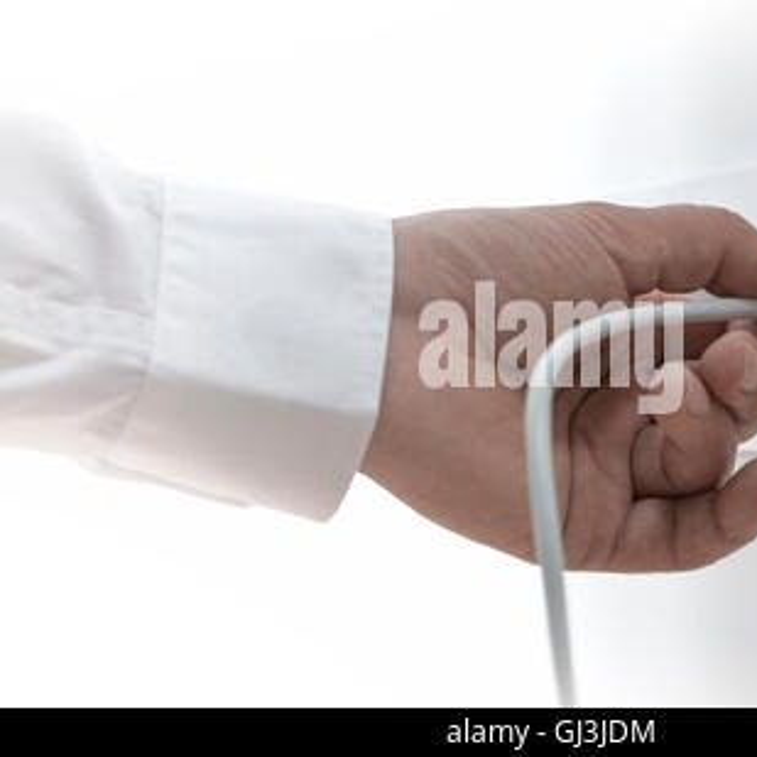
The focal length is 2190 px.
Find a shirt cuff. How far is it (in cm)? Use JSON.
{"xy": [263, 351], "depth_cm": 60.4}
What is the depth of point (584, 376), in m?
0.63
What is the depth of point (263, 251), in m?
0.61
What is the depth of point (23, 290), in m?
0.60
